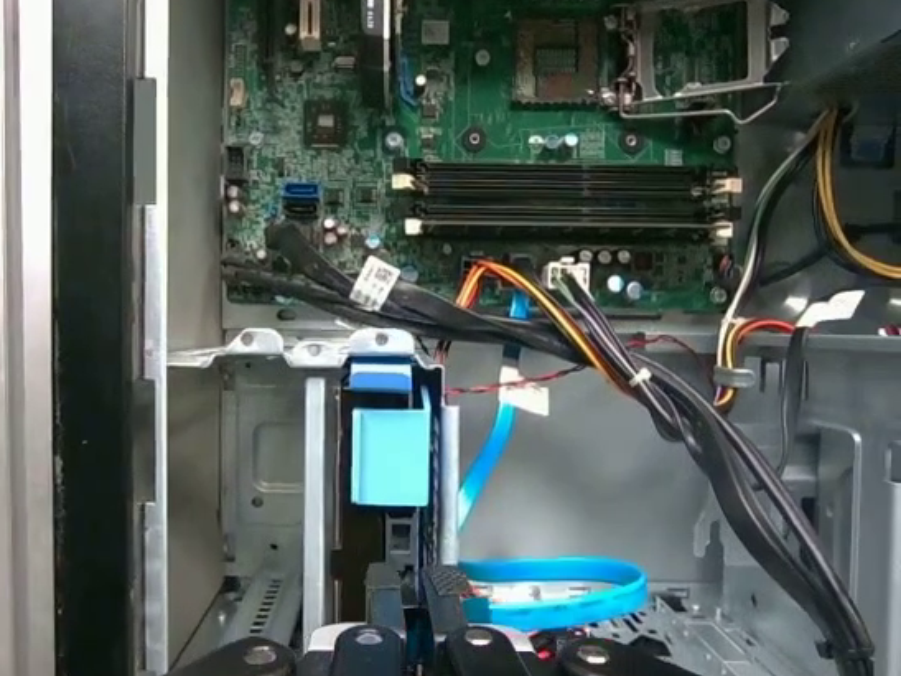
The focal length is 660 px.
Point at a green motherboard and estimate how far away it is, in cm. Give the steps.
Location: (508, 46)
Edge pixels: (226, 120), (732, 127)
Size in the image = √((732 − 226)² + (127 − 120)²) = 506 px
Real size ≈ 24.2 cm
Distance from the camera = focal length × real size / size in the image = 660 × 24.2 / 506 = 31.6 cm
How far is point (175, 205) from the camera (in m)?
0.25
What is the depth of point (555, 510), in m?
0.34
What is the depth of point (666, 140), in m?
0.31
